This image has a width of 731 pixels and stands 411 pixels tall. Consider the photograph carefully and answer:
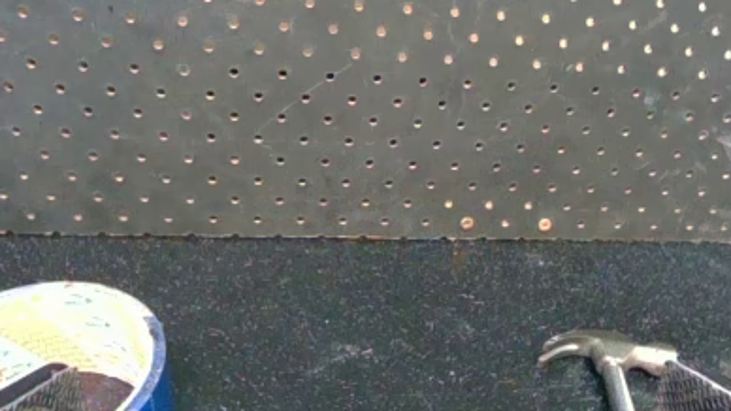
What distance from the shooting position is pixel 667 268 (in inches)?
15.01

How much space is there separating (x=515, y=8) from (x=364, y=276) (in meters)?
0.167

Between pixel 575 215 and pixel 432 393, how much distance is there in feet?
0.536

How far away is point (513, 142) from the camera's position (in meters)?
0.358

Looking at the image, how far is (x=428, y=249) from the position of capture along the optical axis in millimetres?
377

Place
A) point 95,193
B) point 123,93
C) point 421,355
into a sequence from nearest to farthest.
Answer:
point 421,355 → point 123,93 → point 95,193

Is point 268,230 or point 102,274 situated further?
point 268,230

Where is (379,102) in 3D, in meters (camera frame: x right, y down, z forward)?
(0.008, -0.057, 0.340)

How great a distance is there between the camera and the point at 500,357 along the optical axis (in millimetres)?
307

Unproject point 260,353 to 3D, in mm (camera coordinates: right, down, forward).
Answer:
(-50, 70, 297)

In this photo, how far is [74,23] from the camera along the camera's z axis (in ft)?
1.006

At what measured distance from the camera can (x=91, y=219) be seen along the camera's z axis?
35.7 centimetres

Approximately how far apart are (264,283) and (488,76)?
0.549 feet

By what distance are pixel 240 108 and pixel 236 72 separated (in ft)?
0.065

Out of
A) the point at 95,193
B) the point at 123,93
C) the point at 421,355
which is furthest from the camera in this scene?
the point at 95,193

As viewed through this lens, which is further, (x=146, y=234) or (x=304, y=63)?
(x=146, y=234)

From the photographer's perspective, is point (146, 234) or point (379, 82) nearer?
point (379, 82)

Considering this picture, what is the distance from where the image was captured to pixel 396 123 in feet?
1.136

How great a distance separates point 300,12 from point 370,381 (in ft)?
0.609

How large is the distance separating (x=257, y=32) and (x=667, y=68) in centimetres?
22.9

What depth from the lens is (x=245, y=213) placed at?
14.36 inches

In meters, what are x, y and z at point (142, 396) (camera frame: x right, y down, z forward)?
(-0.077, 0.066, 0.215)

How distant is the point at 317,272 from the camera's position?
352 millimetres
